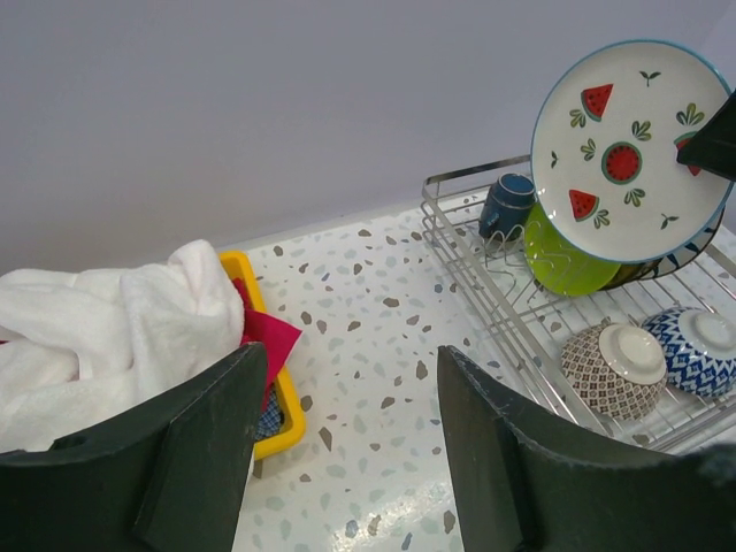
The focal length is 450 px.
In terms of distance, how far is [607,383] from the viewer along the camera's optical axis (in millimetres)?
480

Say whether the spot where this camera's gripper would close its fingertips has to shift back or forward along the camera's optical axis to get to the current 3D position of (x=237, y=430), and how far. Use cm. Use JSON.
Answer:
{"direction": "back", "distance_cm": 3.3}

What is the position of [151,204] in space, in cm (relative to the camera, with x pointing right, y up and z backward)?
(-27.1, 9.1, -53.8)

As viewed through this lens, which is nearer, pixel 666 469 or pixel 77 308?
pixel 666 469

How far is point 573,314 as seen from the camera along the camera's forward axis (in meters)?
0.612

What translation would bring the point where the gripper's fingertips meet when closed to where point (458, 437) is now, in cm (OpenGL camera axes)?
(2.9, -1.5, 3.6)

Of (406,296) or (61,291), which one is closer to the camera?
(61,291)

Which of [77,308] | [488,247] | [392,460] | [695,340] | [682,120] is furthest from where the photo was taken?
[488,247]

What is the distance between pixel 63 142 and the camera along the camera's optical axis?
442 mm

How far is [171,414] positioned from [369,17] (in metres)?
0.500

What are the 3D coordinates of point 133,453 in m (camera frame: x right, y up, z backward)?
(-0.036, -0.026, -0.066)

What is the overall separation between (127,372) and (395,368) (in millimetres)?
286

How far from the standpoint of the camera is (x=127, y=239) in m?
0.564

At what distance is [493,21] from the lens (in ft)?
1.797

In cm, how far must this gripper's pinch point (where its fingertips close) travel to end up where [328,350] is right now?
40.2

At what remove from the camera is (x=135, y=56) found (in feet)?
1.350

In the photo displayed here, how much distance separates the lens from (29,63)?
383 mm

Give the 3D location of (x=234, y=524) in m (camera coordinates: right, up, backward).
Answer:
(-0.036, -0.063, -0.114)

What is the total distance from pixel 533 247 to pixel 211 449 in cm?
60.1

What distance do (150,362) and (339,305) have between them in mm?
271

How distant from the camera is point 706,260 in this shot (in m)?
0.706

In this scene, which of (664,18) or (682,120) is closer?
(682,120)

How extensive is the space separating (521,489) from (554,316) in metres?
0.583

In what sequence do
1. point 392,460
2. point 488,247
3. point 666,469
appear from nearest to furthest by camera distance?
point 666,469 → point 392,460 → point 488,247

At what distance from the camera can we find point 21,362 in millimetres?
367

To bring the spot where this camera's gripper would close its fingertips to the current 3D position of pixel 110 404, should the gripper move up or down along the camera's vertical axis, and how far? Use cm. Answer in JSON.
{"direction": "down", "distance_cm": 7.3}

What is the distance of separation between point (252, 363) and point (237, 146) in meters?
0.457
